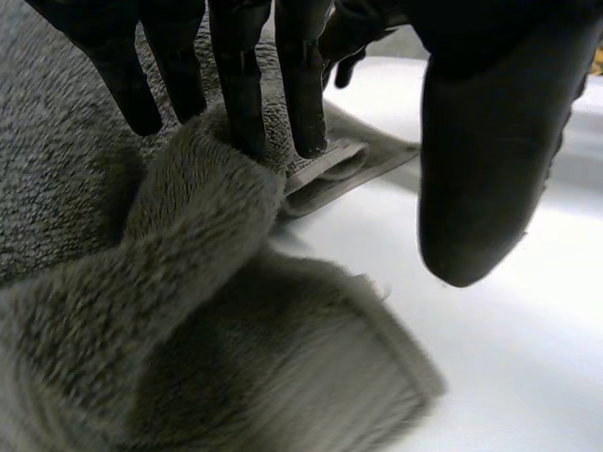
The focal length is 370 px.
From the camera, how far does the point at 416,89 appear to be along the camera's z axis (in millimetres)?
700

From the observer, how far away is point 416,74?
775mm

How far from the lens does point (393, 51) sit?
0.986 meters
